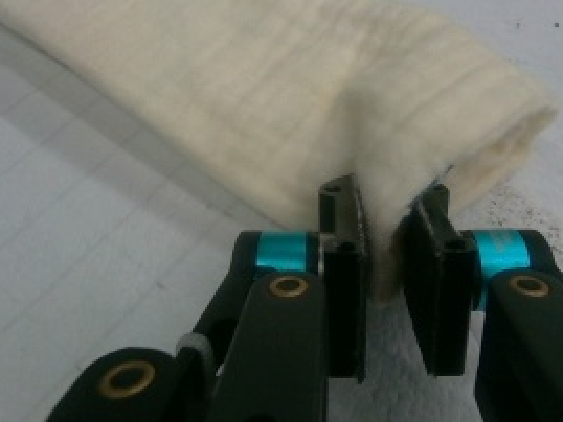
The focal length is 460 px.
Is point column 63, row 385 or is point column 557, row 61 the farther one from the camera? Return JSON. Answer: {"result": "point column 557, row 61"}
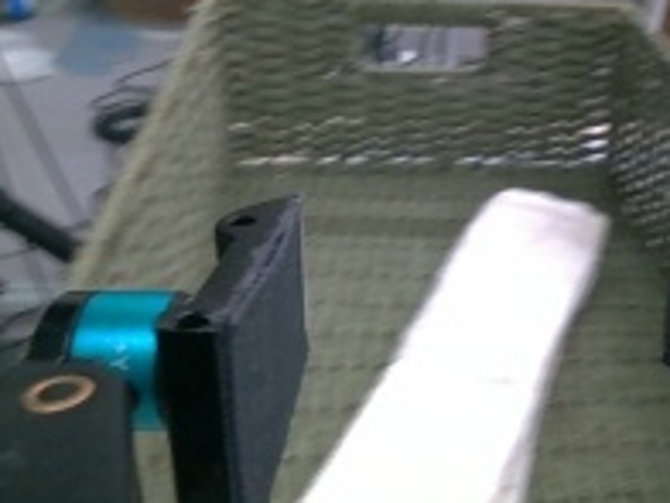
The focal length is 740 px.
Is point column 603, row 265 or is point column 340, row 114 the farther one from the camera? Return JSON. Answer: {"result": "point column 340, row 114"}
